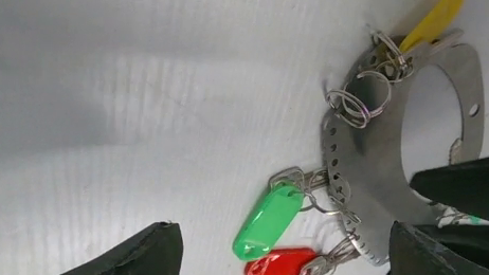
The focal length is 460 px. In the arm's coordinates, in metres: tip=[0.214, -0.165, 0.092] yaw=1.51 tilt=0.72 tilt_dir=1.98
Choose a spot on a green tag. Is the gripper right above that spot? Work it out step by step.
Green tag: pixel (267, 222)
Spot straight below the gripper: (190, 151)
Offset right in the picture ≈ 0.033 m
Offset up in the picture ≈ -0.051 m
Picture right, in the arm's axes = (cos(yaw), sin(yaw)) = (cos(1.51), sin(1.51)) = (0.061, 0.998)
Picture up, in the arm's axes = (-sin(yaw), cos(yaw)) = (-0.998, 0.061)
Move = offset right * picture right + offset up * picture up = 0.033 * (0.061, 0.998) + (-0.051) * (-0.998, 0.061) = (0.053, 0.030) m
Goal = tip + move = (0.214, -0.165) + (0.053, 0.030) = (0.267, -0.135) m
Distance to move = sqrt(0.053^2 + 0.030^2) = 0.061 m
Lined up (within 0.02 m)? 0.061 >= 0.02, so no
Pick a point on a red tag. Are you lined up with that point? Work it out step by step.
Red tag: pixel (276, 267)
Spot straight below the gripper: (190, 151)
Offset right in the picture ≈ 0.040 m
Offset up in the picture ≈ -0.089 m
Picture right, in the arm's axes = (cos(yaw), sin(yaw)) = (cos(1.51), sin(1.51)) = (0.061, 0.998)
Picture up, in the arm's axes = (-sin(yaw), cos(yaw)) = (-0.998, 0.061)
Move = offset right * picture right + offset up * picture up = 0.040 * (0.061, 0.998) + (-0.089) * (-0.998, 0.061) = (0.091, 0.034) m
Goal = tip + move = (0.214, -0.165) + (0.091, 0.034) = (0.305, -0.131) m
Distance to move = sqrt(0.091^2 + 0.034^2) = 0.097 m
Lined up (within 0.02 m)? 0.097 >= 0.02, so no
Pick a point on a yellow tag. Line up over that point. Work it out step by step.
Yellow tag: pixel (432, 25)
Spot straight below the gripper: (190, 151)
Offset right in the picture ≈ 0.128 m
Offset up in the picture ≈ 0.035 m
Picture right, in the arm's axes = (cos(yaw), sin(yaw)) = (cos(1.51), sin(1.51)) = (0.061, 0.998)
Picture up, in the arm's axes = (-sin(yaw), cos(yaw)) = (-0.998, 0.061)
Move = offset right * picture right + offset up * picture up = 0.128 * (0.061, 0.998) + 0.035 * (-0.998, 0.061) = (-0.027, 0.130) m
Goal = tip + move = (0.214, -0.165) + (-0.027, 0.130) = (0.187, -0.035) m
Distance to move = sqrt((-0.027)^2 + 0.130^2) = 0.133 m
Lined up before moving (within 0.02 m)? 0.133 >= 0.02, so no
